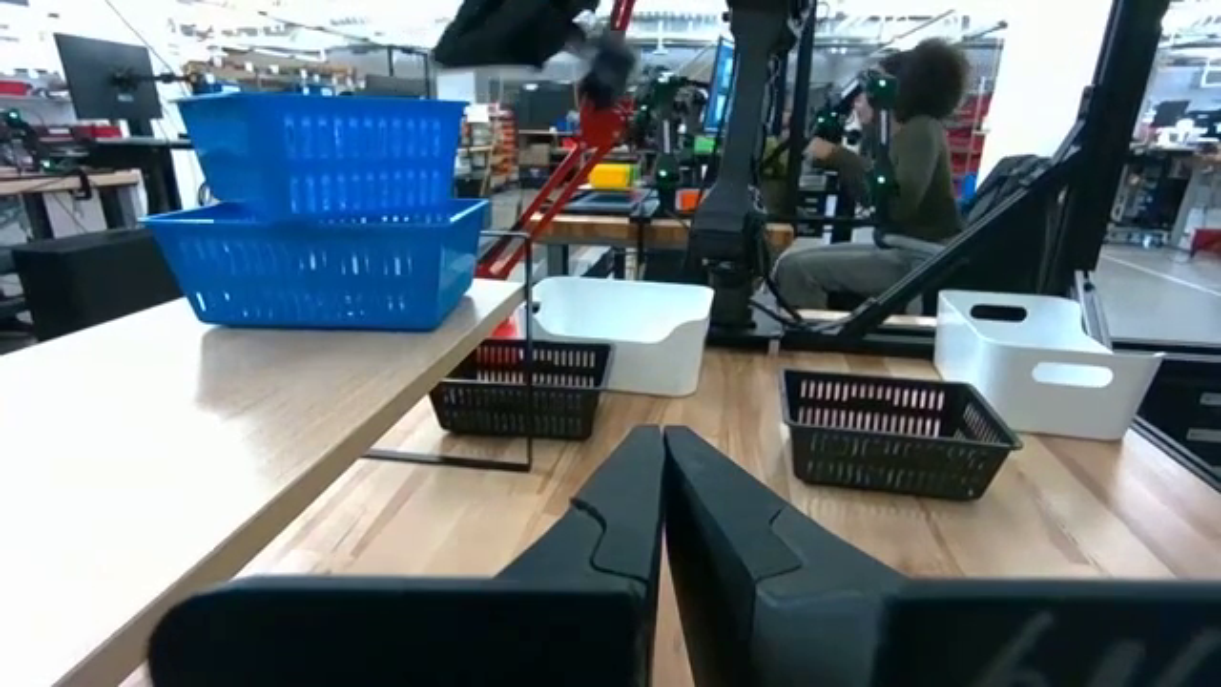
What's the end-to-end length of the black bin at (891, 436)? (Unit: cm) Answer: 15.0
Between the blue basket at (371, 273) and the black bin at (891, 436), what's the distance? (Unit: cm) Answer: 35.3
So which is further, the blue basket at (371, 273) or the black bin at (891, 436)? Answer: black bin
